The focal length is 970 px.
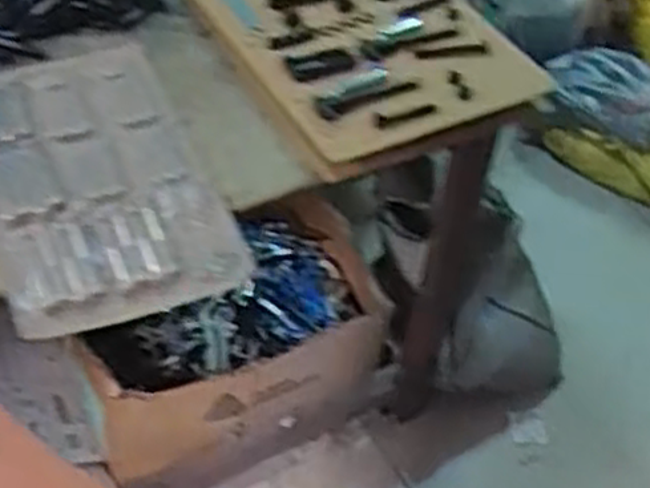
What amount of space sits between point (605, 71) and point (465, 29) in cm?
99.2

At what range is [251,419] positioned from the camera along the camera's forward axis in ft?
4.95

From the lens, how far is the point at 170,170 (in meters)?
1.04

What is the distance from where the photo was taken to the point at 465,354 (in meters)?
1.59

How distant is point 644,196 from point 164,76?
4.408ft

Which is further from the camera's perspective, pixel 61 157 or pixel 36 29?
pixel 36 29

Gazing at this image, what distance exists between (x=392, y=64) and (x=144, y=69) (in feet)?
0.99

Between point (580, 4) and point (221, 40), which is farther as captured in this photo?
point (580, 4)

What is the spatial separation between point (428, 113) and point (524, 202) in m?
1.07

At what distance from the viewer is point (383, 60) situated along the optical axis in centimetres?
115.0

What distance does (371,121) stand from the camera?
1.10 meters

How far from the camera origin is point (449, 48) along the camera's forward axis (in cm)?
120.4

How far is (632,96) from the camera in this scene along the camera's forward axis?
2.11m

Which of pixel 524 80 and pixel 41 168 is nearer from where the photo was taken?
pixel 41 168

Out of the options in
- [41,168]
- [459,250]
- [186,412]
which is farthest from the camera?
[459,250]

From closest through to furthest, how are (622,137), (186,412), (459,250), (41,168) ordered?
(41,168)
(186,412)
(459,250)
(622,137)

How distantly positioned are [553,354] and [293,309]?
509mm

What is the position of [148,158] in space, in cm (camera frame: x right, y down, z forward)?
(-19.3, -9.3, 106.2)

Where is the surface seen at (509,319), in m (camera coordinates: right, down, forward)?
(0.331, 0.136, 1.737)

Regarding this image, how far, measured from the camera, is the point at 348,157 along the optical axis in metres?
1.08

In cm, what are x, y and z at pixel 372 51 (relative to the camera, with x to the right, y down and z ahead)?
(5.8, -23.3, 116.9)

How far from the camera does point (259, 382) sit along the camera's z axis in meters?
1.46

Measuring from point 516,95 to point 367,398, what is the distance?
2.007ft
